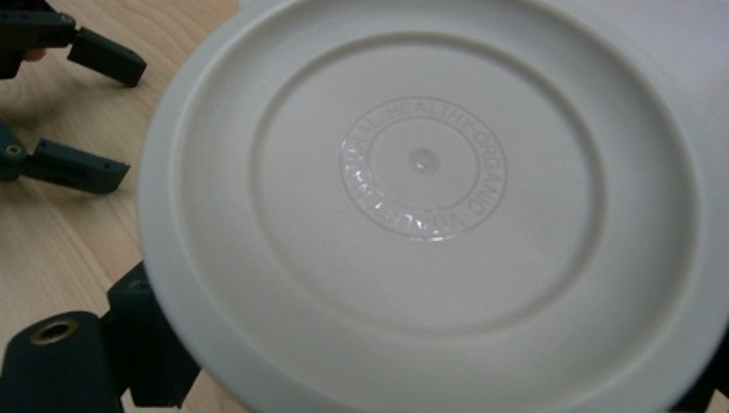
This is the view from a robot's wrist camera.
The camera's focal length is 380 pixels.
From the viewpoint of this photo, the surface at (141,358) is 6.3 cm away.
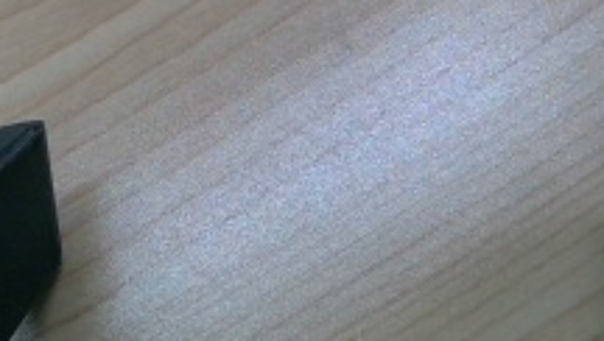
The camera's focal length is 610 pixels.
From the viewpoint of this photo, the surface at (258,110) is 10.9 cm away.
